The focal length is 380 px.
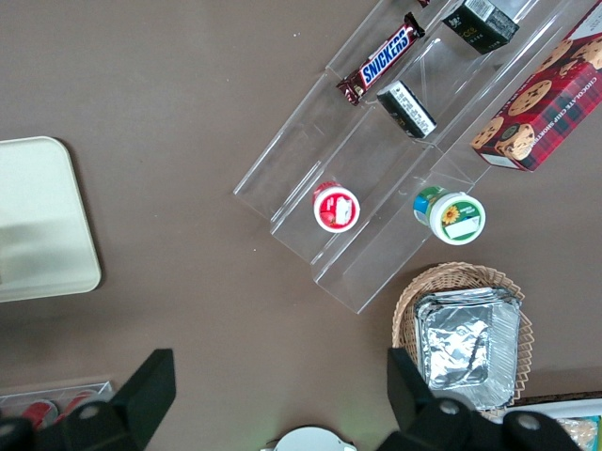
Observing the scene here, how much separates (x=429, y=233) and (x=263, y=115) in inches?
12.01

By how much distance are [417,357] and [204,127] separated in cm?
51.4

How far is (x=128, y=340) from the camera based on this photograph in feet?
2.097

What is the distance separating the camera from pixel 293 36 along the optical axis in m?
0.534

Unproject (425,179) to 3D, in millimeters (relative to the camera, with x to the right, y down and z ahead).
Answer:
(163, -59, 513)

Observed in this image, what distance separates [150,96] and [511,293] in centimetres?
61.9

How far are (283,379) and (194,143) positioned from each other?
0.435 metres

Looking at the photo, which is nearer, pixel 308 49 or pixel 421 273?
pixel 308 49

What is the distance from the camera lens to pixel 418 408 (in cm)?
10.5

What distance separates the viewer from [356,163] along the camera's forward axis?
0.582 m

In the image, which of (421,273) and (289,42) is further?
(421,273)

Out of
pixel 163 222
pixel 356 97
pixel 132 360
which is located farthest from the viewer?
pixel 132 360

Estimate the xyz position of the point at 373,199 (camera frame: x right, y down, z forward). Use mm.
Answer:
(106, -37, 592)

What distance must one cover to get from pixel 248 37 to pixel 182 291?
0.409m

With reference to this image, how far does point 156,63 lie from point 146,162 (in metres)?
0.142

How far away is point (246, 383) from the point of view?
67.0 centimetres

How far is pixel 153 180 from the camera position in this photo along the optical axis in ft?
1.885

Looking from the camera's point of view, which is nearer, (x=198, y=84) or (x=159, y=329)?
(x=198, y=84)

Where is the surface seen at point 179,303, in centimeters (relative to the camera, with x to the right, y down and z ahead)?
(-21.4, 13.5, 62.6)

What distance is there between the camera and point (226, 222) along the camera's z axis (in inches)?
23.46

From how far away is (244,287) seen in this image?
62.5 centimetres

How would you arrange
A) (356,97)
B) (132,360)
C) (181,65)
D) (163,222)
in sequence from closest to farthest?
(356,97), (181,65), (163,222), (132,360)

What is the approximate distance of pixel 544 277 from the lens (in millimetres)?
650
